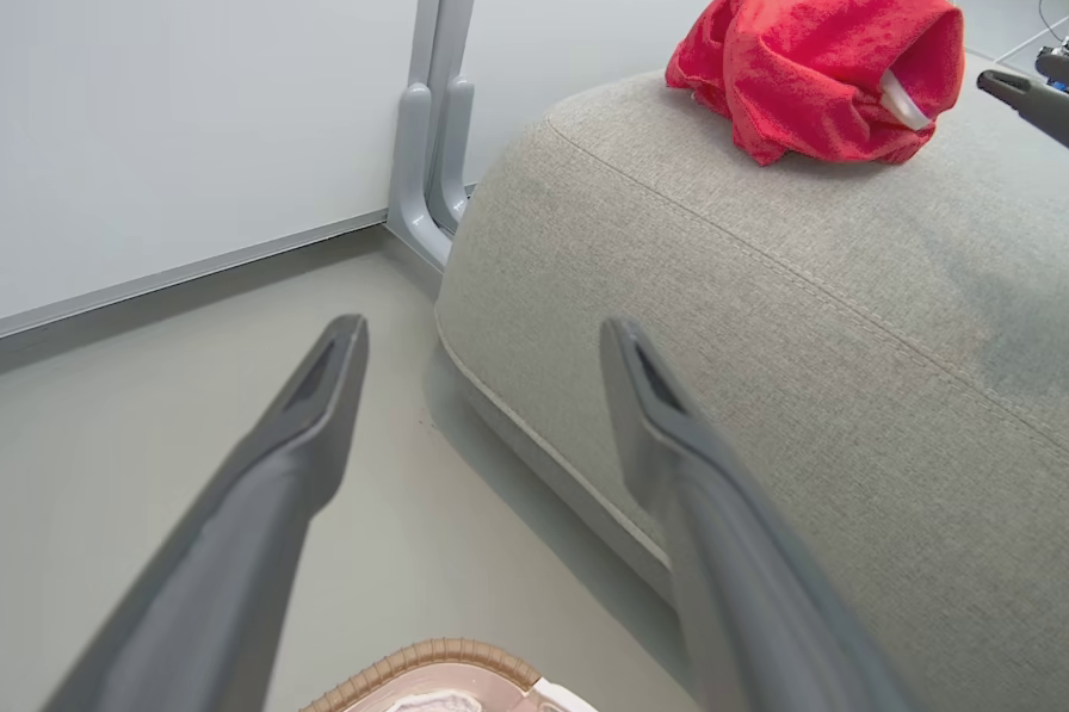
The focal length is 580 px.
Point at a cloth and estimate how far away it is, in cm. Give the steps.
Location: (825, 61)
Edge pixels: (666, 72), (963, 69)
Span in pixels = sqrt((963 - 666)**2 + (72 - 69)**2) = 297 px
Physical span ~ 17.7 cm
Distance = focal length * physical span / span in pixels = 580 * 17.7 / 297 = 34.6 cm
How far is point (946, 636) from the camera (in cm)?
29.3
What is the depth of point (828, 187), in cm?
36.0
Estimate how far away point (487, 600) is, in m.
0.503
